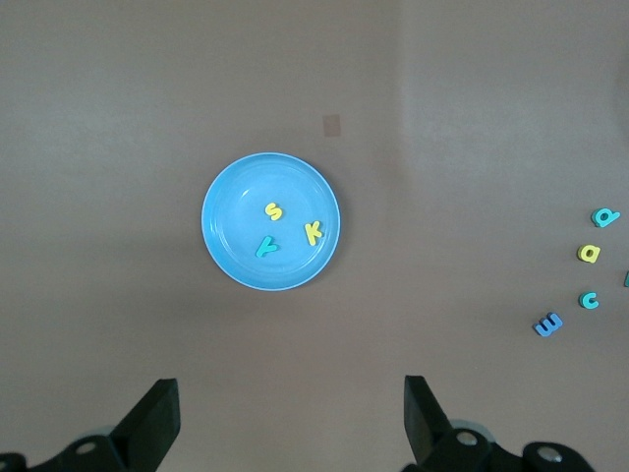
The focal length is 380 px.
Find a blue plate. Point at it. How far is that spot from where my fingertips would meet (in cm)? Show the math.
Where the fingertips would meet: pixel (293, 384), depth ~ 16.4 cm
Blue plate: pixel (265, 204), depth ~ 55.8 cm
Forward = object depth - fingertip depth = 55.8 - 16.4 = 39.4 cm
Right of the fingertips ~ -6.5 cm
Down from the fingertips ~ -11.5 cm
Distance = sqrt(forward**2 + right**2 + down**2) = sqrt(39.4**2 + (-6.5)**2 + (-11.5)**2) = 41.6 cm
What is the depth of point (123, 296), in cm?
58.9
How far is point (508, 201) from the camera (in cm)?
55.1
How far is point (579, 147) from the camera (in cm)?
53.7
